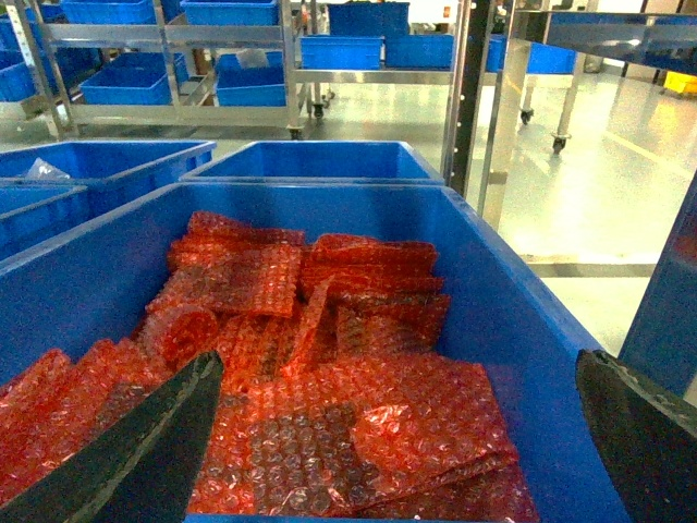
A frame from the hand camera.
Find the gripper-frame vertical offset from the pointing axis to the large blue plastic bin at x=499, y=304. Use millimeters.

Move the gripper 97 millimeters down.

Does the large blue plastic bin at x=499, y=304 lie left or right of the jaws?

Confirmed: right.

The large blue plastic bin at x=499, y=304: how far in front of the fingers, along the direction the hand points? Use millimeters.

Roughly 169 millimeters.

